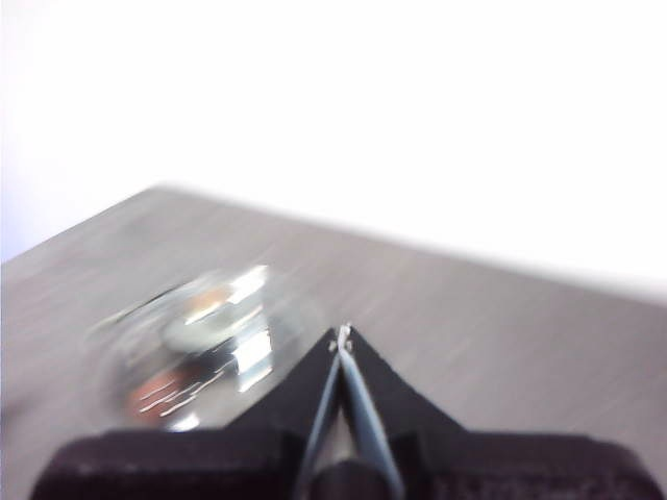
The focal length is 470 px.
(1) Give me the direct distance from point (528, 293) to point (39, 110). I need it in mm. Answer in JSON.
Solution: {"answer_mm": 1265}
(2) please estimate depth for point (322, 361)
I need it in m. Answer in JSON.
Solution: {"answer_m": 0.106}
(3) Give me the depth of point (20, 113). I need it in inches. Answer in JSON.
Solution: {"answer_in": 49.4}
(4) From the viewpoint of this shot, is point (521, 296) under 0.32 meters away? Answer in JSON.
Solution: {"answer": false}
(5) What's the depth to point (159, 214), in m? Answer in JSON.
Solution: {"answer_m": 1.010}
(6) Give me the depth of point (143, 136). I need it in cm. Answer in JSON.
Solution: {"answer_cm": 113.6}
